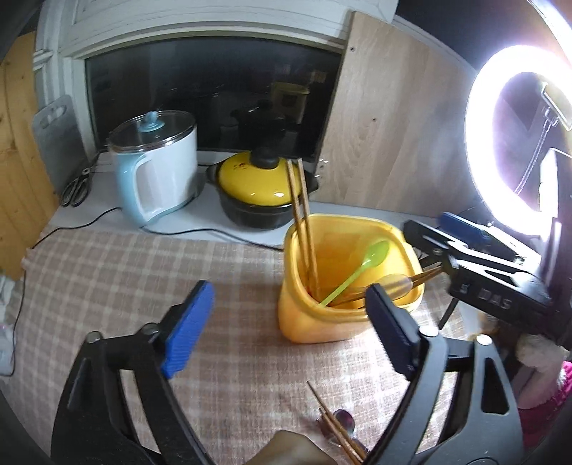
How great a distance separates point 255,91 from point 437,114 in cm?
40.4

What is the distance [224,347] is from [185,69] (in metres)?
0.52

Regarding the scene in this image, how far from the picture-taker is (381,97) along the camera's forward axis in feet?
1.11

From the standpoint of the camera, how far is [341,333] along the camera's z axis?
0.745ft

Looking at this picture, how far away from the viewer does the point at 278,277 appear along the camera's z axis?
0.33 meters

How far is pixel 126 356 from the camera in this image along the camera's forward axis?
0.05 m

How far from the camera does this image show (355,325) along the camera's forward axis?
198 mm

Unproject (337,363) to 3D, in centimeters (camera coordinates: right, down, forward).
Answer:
(6.9, 18.7, 25.4)

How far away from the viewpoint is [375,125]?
37.6cm

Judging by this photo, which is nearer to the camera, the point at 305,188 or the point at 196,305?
the point at 196,305

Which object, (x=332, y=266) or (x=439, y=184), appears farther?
(x=439, y=184)

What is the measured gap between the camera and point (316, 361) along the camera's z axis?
25.3cm

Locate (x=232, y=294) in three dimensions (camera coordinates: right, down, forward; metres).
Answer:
(-0.078, 0.097, 0.299)

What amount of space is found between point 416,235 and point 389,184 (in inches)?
14.46

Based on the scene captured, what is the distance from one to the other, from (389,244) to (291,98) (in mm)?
374

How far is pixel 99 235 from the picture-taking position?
0.30 m

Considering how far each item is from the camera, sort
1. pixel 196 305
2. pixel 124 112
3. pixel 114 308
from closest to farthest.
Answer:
pixel 196 305 < pixel 114 308 < pixel 124 112

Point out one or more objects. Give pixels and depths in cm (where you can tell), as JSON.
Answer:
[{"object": "yellow-lidded black pot", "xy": [257, 193], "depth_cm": 33.0}, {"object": "green spoon", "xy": [361, 268]}, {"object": "yellow tub", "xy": [311, 322]}, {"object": "lit ring light", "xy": [515, 142]}, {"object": "metal spoon", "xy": [343, 416]}, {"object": "translucent white spoon", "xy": [393, 282]}]
